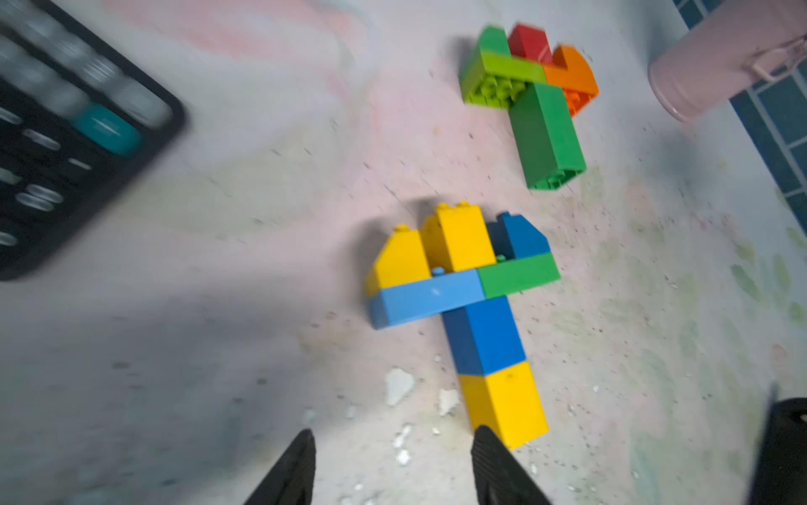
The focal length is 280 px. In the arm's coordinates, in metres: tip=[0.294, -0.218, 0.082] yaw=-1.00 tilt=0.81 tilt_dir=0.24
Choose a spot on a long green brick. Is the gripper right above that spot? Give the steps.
Long green brick: at (547, 142)
Where the gripper would land: (353, 402)
Gap right in the picture ≈ 0.142 m
Gap up in the picture ≈ 0.175 m
Picture right, in the arm's axes = (cos(yaw), sin(yaw)) = (cos(-1.00), sin(-1.00)) = (0.540, -0.841)
Picture up, in the arm's axes = (-sin(yaw), cos(yaw)) = (0.841, 0.540)
Move = gap right × picture right + gap up × picture up = 0.142 × (0.540, -0.841) + 0.175 × (0.841, 0.540) = (0.224, -0.025) m
Target = tip + move = (0.294, -0.218) + (0.224, -0.025) = (0.518, -0.243) m
Length of the move = √(0.224² + (-0.025)²) = 0.225 m
Lined up (within 0.02 m)? 0.225 ≥ 0.02, so no
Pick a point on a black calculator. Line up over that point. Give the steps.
Black calculator: at (90, 118)
Where the gripper would land: (353, 402)
Gap right in the picture ≈ -0.140 m
Gap up in the picture ≈ 0.130 m
Picture right, in the arm's axes = (cos(yaw), sin(yaw)) = (cos(-1.00), sin(-1.00)) = (0.540, -0.841)
Picture up, in the arm's axes = (-sin(yaw), cos(yaw)) = (0.841, 0.540)
Move = gap right × picture right + gap up × picture up = -0.140 × (0.540, -0.841) + 0.130 × (0.841, 0.540) = (0.034, 0.188) m
Target = tip + move = (0.294, -0.218) + (0.034, 0.188) = (0.328, -0.030) m
Length of the move = √(0.034² + 0.188²) = 0.191 m
Lined up to begin with (within 0.02 m)? 0.191 ≥ 0.02, so no
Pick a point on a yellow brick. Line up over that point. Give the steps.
Yellow brick: at (502, 402)
Where the gripper would land: (353, 402)
Gap right in the picture ≈ 0.078 m
Gap up in the picture ≈ 0.000 m
Picture right, in the arm's axes = (cos(yaw), sin(yaw)) = (cos(-1.00), sin(-1.00)) = (0.540, -0.841)
Picture up, in the arm's axes = (-sin(yaw), cos(yaw)) = (0.841, 0.540)
Move = gap right × picture right + gap up × picture up = 0.078 × (0.540, -0.841) + 0.000 × (0.841, 0.540) = (0.042, -0.066) m
Target = tip + move = (0.294, -0.218) + (0.042, -0.066) = (0.336, -0.284) m
Length of the move = √(0.042² + (-0.066)²) = 0.078 m
Lined up to begin with (within 0.02 m)? 0.078 ≥ 0.02, so no
